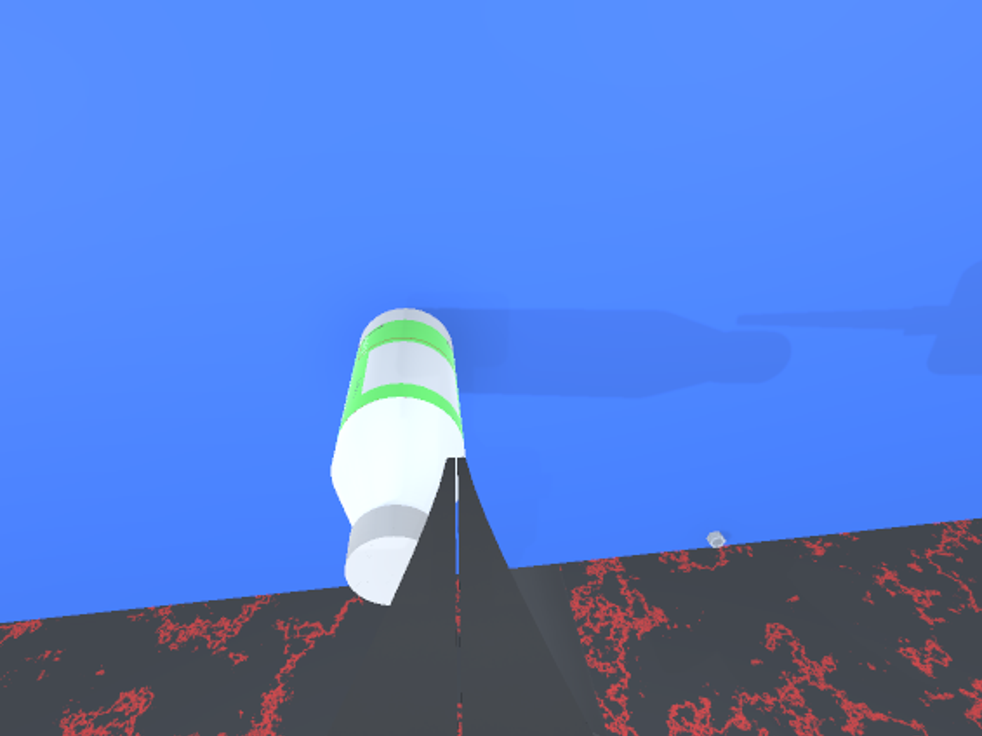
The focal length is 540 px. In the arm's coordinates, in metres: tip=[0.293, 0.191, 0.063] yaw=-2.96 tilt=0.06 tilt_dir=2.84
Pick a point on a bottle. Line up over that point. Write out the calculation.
Bottle: pixel (395, 444)
Where the gripper would land: (442, 316)
Offset right in the picture ~ -0.020 m
Offset up in the picture ~ 0.002 m
Picture right, in the arm's axes = (cos(yaw), sin(yaw)) = (cos(-2.96), sin(-2.96)) = (-0.984, -0.181)
Picture up, in the arm's axes = (-sin(yaw), cos(yaw)) = (0.181, -0.984)
Move = offset right * picture right + offset up * picture up = -0.020 * (-0.984, -0.181) + 0.002 * (0.181, -0.984) = (0.020, 0.002) m
New position = tip + move = (0.293, 0.191) + (0.020, 0.002) = (0.313, 0.193) m
Length of the move = sqrt(0.020**2 + 0.002**2) = 0.02010 m
Lined up to begin with (within 0.02 m)? 0.02010 >= 0.02, so no
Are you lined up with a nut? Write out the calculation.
Nut: pixel (715, 540)
Where the gripper would land: (442, 316)
Offset right in the picture ~ 0.186 m
Offset up in the picture ~ -0.173 m
Picture right, in the arm's axes = (cos(yaw), sin(yaw)) = (cos(-2.96), sin(-2.96)) = (-0.984, -0.181)
Picture up, in the arm's axes = (-sin(yaw), cos(yaw)) = (0.181, -0.984)
Move = offset right * picture right + offset up * picture up = 0.186 * (-0.984, -0.181) + (-0.173) * (0.181, -0.984) = (-0.214, 0.137) m
New position = tip + move = (0.293, 0.191) + (-0.214, 0.137) = (0.079, 0.328) m
Length of the move = sqrt((-0.214)**2 + 0.137**2) = 0.254 m
Lined up (within 0.02 m)? 0.254 >= 0.02, so no
